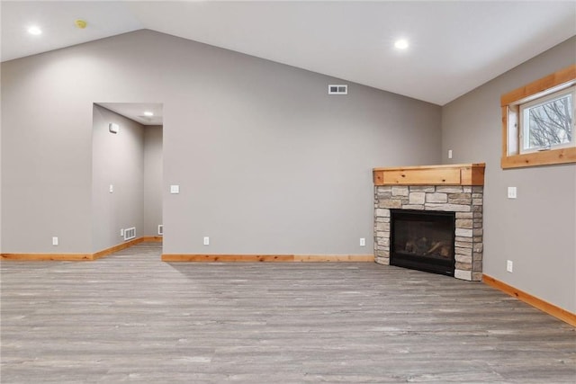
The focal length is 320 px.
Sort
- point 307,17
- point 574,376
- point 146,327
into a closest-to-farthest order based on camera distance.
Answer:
point 574,376 < point 146,327 < point 307,17

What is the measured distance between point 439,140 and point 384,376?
14.1 ft

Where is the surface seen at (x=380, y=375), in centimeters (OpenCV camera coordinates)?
(58, 115, 202)

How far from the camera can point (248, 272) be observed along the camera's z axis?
447 cm

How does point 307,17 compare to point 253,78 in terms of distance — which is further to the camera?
point 253,78

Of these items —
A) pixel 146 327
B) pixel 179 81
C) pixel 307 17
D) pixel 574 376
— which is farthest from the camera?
pixel 179 81

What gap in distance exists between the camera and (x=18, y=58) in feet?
16.8

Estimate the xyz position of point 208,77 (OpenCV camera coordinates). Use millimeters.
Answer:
(-1283, -1841, 5184)

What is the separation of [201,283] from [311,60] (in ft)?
11.4

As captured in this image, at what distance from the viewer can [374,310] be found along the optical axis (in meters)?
3.06

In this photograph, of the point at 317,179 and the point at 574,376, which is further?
the point at 317,179

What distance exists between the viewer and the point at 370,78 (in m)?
4.91

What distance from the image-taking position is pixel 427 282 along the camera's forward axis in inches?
157

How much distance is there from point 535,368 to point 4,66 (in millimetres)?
7529

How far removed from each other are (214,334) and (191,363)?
0.42 meters

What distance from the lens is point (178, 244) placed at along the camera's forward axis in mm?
5160

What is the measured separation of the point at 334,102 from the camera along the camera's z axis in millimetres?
5223

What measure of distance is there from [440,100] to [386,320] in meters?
3.74

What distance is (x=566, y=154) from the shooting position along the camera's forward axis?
2.85m

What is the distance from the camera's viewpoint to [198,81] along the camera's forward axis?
5184 millimetres

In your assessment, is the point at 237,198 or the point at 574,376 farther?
the point at 237,198

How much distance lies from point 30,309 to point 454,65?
17.3 feet

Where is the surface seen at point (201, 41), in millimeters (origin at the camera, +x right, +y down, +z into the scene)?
(-1381, -2390, 5117)
